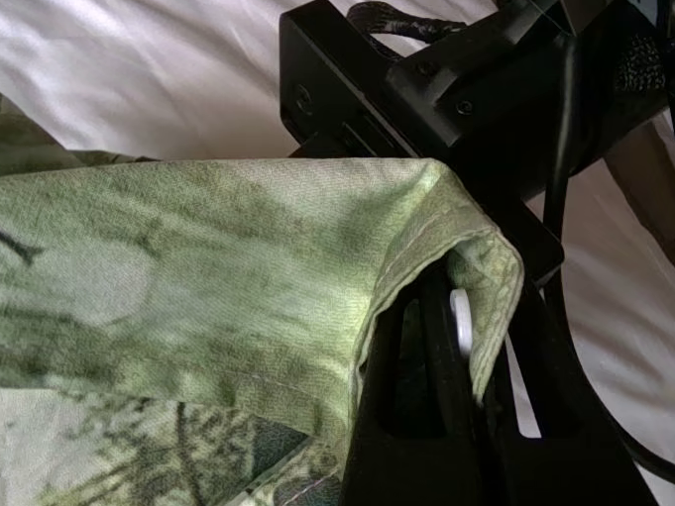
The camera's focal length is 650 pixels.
**need distance the spot at pixel x=633, y=366 to the spot at pixel x=32, y=15
(Unit: meters) Return JSON.**
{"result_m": 0.466}

**is the spot at pixel x=667, y=340 nearer to camera compared to the spot at pixel x=501, y=52
Return JSON.**
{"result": false}

**Which is at a greater distance from the camera, the spot at pixel x=32, y=15 or the spot at pixel x=672, y=206? Return JSON.**
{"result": "spot at pixel x=672, y=206"}

**Distance of the spot at pixel x=83, y=101 from the lens, in meters? Return JSON.**
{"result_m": 0.411}

**I'd like the distance from the camera to the spot at pixel x=633, y=366. (Unit: meters) Return JSON.**
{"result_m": 0.450}

**Compute the depth of the spot at pixel x=96, y=103 in camera coordinates. (Unit: meters) Return JSON.**
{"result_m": 0.413}

**How far is the spot at pixel x=672, y=206 to the spot at pixel x=667, y=340, in meters? Return JSON.**
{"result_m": 0.790}

